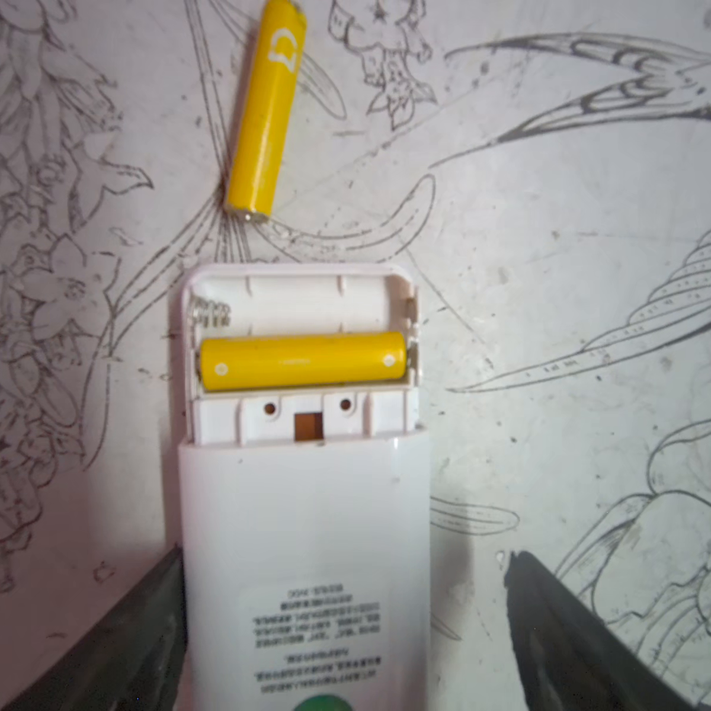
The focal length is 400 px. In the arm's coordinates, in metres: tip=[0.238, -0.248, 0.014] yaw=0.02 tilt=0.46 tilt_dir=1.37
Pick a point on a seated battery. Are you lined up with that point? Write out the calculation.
Seated battery: at (302, 368)
Going straight down, the gripper lands at: (346, 578)
Offset right in the picture ≈ -0.010 m
Offset up in the picture ≈ 0.047 m
Picture right, in the arm's axes = (cos(yaw), sin(yaw)) = (cos(0.02), sin(0.02)) = (1.000, 0.020)
Picture up, in the arm's axes = (-sin(yaw), cos(yaw)) = (-0.020, 1.000)
Move = offset right × picture right + offset up × picture up = -0.010 × (1.000, 0.020) + 0.047 × (-0.020, 1.000) = (-0.011, 0.047) m
Target = tip + move = (0.238, -0.248) + (-0.011, 0.047) = (0.227, -0.201) m
Length of the move = √((-0.011)² + 0.047²) = 0.048 m
Lined up (within 0.02 m)? 0.048 ≥ 0.02, so no
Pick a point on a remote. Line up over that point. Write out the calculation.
Remote: at (302, 523)
Going straight down, the gripper lands at: (346, 578)
Offset right in the picture ≈ -0.010 m
Offset up in the picture ≈ 0.017 m
Picture right, in the arm's axes = (cos(yaw), sin(yaw)) = (cos(0.02), sin(0.02)) = (1.000, 0.020)
Picture up, in the arm's axes = (-sin(yaw), cos(yaw)) = (-0.020, 1.000)
Move = offset right × picture right + offset up × picture up = -0.010 × (1.000, 0.020) + 0.017 × (-0.020, 1.000) = (-0.010, 0.017) m
Target = tip + move = (0.238, -0.248) + (-0.010, 0.017) = (0.228, -0.231) m
Length of the move = √((-0.010)² + 0.017²) = 0.01972 m
Already lined up (within 0.02 m)? 0.01972 < 0.02, so yes
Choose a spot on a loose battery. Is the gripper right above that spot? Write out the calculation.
Loose battery: at (268, 108)
Going straight down, the gripper lands at: (346, 578)
Offset right in the picture ≈ -0.017 m
Offset up in the picture ≈ 0.099 m
Picture right, in the arm's axes = (cos(yaw), sin(yaw)) = (cos(0.02), sin(0.02)) = (1.000, 0.020)
Picture up, in the arm's axes = (-sin(yaw), cos(yaw)) = (-0.020, 1.000)
Move = offset right × picture right + offset up × picture up = -0.017 × (1.000, 0.020) + 0.099 × (-0.020, 1.000) = (-0.019, 0.099) m
Target = tip + move = (0.238, -0.248) + (-0.019, 0.099) = (0.219, -0.149) m
Length of the move = √((-0.019)² + 0.099²) = 0.101 m
Lined up (within 0.02 m)? 0.101 ≥ 0.02, so no
